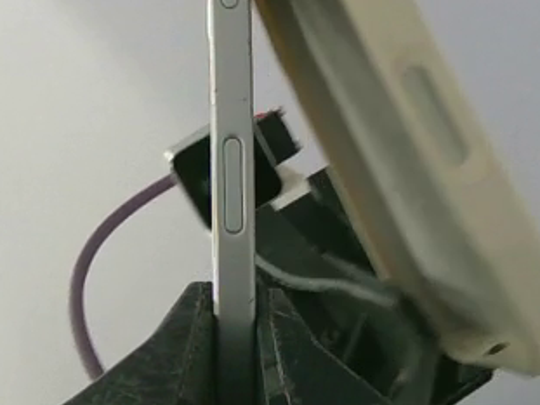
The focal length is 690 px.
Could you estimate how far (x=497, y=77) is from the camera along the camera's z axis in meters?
0.731

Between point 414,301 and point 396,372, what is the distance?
31mm

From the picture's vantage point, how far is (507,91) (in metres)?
0.731

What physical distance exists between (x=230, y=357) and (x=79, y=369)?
0.772 meters

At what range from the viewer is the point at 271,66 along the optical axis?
75.8 cm

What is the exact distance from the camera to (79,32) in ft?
2.587

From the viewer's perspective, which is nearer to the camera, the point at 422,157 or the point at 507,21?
the point at 422,157

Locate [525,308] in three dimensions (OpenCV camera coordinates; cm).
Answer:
(4.5, 1.9, 12.0)

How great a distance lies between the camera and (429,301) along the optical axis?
0.167m

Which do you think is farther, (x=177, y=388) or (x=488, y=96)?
(x=488, y=96)

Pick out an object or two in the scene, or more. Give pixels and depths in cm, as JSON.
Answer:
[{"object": "thin grey phone", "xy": [231, 59], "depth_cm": 12.5}]

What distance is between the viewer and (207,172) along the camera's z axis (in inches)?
11.89

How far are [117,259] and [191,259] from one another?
9.2 centimetres

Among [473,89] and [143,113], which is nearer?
[473,89]

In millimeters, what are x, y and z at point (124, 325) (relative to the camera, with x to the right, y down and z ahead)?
(-176, 149, 819)

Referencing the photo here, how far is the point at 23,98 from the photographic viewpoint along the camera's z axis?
807 millimetres

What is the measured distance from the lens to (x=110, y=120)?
2.607ft

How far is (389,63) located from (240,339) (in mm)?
55
